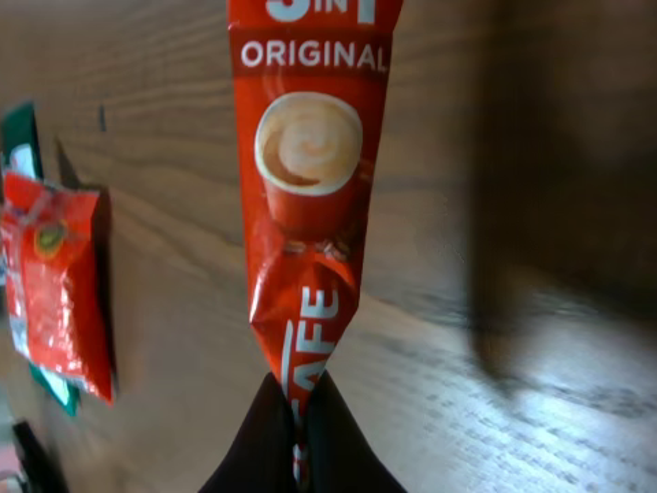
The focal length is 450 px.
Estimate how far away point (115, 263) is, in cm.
29.8
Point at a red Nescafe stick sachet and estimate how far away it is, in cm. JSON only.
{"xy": [311, 45], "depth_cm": 6.7}
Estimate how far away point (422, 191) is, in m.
0.119
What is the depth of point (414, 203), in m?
0.121
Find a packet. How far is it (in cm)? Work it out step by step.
Location: (55, 319)
Edges: (48, 188), (61, 375)
Apparent size = √((61 - 48)² + (375 - 188)²) = 187 px
True size ≈ 13.7 cm
Depth = focal length · true size / apparent size = 450 · 13.7 / 187 = 33.0 cm
